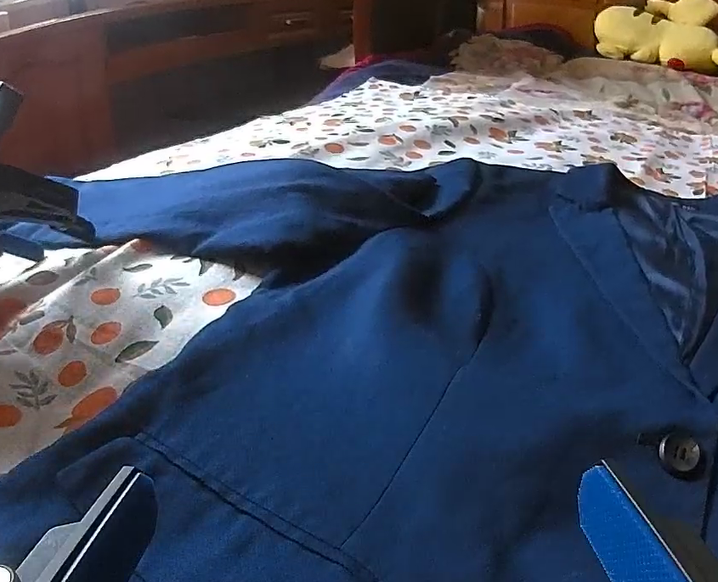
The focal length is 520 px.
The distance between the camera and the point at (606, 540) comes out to 3.6 inches.
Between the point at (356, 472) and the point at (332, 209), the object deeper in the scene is the point at (332, 209).
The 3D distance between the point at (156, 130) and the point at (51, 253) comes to 38.3 inches.
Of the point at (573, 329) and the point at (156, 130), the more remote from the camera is the point at (156, 130).
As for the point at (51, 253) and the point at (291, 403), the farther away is the point at (51, 253).
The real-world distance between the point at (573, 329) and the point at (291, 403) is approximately 6.2 inches.
